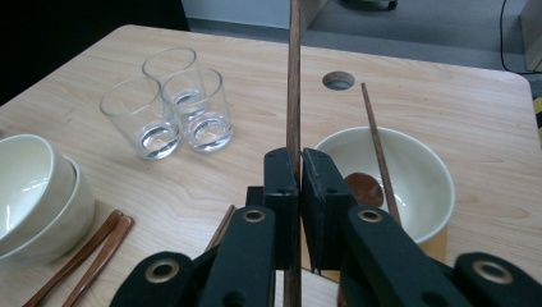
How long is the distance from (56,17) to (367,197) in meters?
1.60

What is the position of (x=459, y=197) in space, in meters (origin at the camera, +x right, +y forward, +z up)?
(0.196, 0.286, -0.046)

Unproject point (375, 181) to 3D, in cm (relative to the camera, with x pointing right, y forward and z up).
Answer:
(10.7, 28.2, -2.8)

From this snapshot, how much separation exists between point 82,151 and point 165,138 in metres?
0.14

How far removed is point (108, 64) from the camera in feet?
1.81

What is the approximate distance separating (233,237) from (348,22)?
190.4 cm

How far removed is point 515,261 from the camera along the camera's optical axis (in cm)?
24.2

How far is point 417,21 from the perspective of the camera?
1.62m

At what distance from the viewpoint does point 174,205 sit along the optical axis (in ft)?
1.05

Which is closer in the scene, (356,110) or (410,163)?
(410,163)

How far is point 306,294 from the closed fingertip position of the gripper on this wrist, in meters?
0.18

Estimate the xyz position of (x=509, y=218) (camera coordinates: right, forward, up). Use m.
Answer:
(0.231, 0.266, -0.062)

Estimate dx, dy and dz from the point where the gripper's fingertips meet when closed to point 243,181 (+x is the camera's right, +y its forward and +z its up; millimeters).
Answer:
(-40, 218, -26)

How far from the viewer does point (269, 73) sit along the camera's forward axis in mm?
466

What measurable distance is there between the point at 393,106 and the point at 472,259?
0.36 metres

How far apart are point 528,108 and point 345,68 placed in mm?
243

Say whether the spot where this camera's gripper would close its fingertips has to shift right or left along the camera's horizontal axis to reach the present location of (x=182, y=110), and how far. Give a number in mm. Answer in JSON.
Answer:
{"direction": "left", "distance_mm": 106}

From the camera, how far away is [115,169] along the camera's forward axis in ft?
1.20

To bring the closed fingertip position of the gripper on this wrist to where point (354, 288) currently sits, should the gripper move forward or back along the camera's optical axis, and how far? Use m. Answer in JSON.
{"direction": "back", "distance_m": 0.046}

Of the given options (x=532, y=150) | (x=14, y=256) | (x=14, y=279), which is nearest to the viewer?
(x=14, y=256)

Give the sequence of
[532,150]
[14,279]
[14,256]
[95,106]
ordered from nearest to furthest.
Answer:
[14,256] < [14,279] < [532,150] < [95,106]

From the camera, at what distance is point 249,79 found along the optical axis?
0.46 metres

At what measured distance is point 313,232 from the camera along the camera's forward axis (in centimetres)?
7.9

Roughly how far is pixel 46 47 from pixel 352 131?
5.093 ft

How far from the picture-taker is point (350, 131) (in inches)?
10.61

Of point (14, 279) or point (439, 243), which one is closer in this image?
point (439, 243)

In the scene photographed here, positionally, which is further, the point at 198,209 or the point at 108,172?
the point at 108,172
